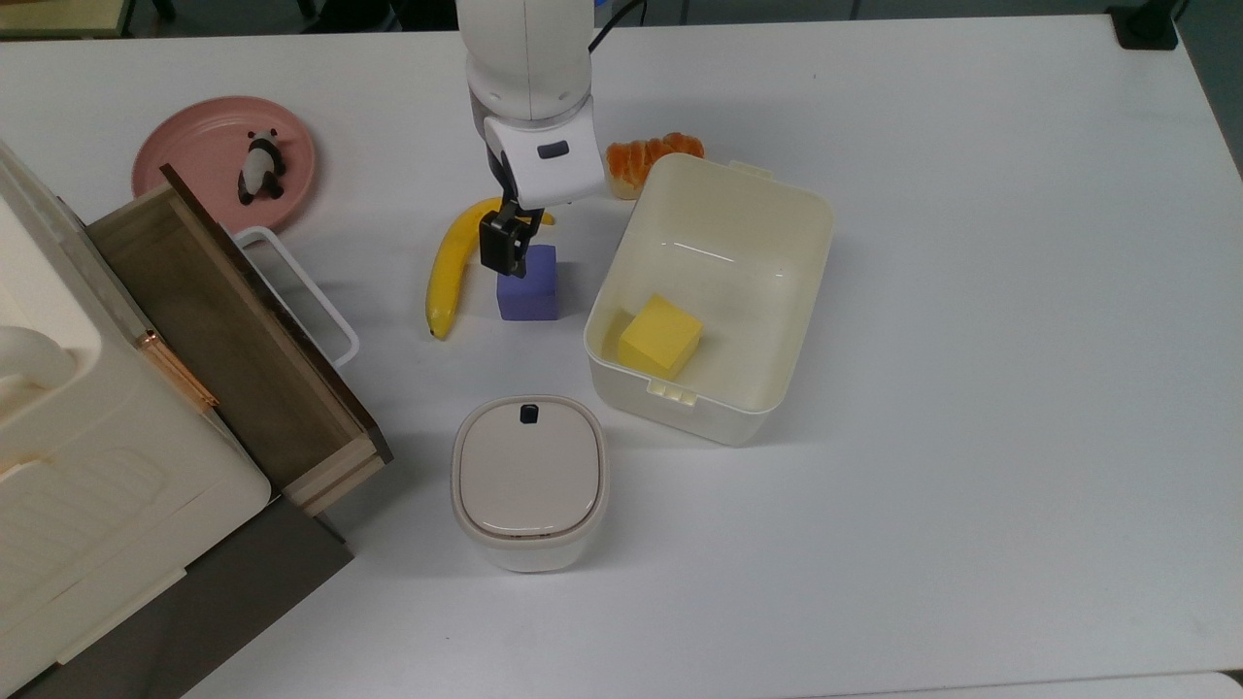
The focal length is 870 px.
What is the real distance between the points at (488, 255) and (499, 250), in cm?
2.5
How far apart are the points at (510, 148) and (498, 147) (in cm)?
2.2
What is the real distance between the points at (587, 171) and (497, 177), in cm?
11.0
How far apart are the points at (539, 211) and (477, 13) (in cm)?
21.7
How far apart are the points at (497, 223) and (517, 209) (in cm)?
2.2
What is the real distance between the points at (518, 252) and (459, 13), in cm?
23.3
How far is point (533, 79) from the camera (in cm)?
56.0
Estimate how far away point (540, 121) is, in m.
0.59
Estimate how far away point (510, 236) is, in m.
0.69
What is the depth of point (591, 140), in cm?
60.4
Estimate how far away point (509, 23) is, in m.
0.52
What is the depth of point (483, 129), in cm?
62.4
